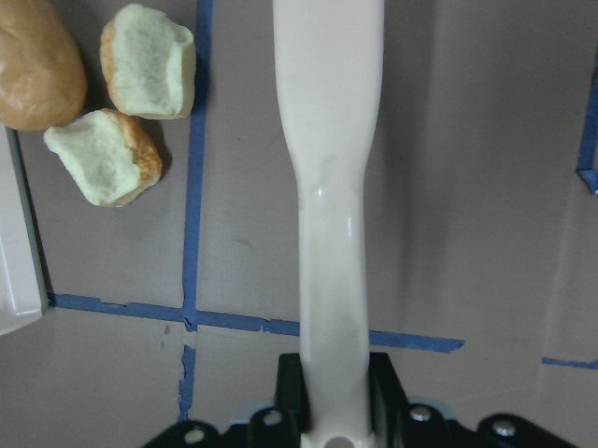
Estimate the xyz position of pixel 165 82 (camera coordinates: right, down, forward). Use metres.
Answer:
(-0.076, -0.079, 0.244)

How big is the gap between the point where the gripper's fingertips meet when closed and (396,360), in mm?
147

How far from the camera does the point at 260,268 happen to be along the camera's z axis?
290mm

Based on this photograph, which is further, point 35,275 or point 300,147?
point 35,275

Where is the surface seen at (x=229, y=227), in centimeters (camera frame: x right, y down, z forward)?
(-4.7, 0.2, 28.7)

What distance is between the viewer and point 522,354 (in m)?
0.287

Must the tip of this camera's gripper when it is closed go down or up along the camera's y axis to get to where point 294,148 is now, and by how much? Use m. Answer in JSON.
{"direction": "up", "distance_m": 0.085}

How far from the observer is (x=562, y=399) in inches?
11.39

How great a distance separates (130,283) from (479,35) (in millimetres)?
275

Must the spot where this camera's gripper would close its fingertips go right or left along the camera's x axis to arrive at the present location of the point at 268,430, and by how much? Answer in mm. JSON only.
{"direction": "left", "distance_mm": 20}

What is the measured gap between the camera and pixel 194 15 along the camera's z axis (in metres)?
0.271

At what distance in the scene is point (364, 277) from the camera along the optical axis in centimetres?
15.7

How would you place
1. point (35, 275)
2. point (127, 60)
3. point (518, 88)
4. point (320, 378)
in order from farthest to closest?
1. point (35, 275)
2. point (518, 88)
3. point (127, 60)
4. point (320, 378)

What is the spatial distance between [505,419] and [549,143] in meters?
0.217

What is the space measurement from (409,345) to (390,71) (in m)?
0.178

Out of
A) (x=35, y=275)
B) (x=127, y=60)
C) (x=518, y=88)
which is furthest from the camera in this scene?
(x=35, y=275)

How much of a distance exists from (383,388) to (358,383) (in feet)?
0.064

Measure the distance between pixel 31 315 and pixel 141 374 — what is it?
8.7 cm

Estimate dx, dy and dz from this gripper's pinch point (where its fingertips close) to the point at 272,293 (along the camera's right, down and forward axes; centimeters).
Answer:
(-3.1, -1.1, 13.1)

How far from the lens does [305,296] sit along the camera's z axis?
0.155 metres

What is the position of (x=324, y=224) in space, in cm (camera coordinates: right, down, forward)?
(0.8, 0.0, 15.5)

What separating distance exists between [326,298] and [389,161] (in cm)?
14.8

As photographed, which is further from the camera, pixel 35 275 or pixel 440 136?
pixel 35 275

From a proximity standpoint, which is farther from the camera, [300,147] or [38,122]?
[38,122]

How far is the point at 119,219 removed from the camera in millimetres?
291

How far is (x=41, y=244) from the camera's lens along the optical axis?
0.972 feet

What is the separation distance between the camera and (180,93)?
0.809 feet
